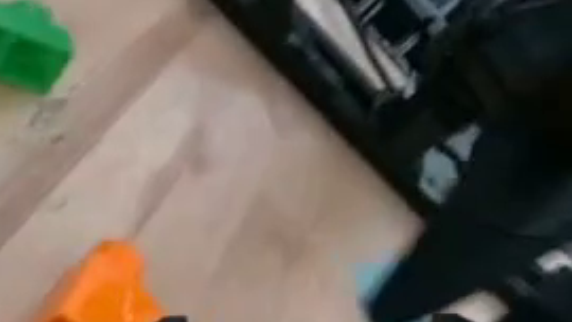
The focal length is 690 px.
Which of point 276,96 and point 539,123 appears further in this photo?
point 276,96

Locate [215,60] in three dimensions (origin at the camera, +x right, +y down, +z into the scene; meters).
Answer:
(-0.051, -0.070, 0.489)

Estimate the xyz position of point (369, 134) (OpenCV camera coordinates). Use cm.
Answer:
(6.5, -2.0, 55.7)

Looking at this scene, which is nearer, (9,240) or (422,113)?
(9,240)

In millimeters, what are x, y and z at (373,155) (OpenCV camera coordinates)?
(70, -3, 563)

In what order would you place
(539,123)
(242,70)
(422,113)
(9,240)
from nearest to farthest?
(539,123) → (9,240) → (242,70) → (422,113)

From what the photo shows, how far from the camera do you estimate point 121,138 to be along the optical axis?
1.244 feet

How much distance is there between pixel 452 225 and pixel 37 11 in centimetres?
25.6

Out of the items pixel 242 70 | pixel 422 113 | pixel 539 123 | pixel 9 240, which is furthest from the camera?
pixel 422 113

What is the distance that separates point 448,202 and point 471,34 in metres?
0.362

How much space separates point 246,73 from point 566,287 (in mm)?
342

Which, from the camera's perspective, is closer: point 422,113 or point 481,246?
point 481,246

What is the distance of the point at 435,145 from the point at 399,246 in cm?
9.0

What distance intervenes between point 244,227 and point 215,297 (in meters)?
0.061

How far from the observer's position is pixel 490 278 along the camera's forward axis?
0.515ft

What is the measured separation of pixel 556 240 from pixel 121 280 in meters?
0.187

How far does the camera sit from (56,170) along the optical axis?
0.334 meters

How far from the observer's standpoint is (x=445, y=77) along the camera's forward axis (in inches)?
21.02

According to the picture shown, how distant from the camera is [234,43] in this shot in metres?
0.520

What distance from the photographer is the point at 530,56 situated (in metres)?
0.488

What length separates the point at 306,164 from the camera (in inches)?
19.70

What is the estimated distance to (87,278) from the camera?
27.4cm

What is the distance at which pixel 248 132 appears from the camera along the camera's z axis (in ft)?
1.546
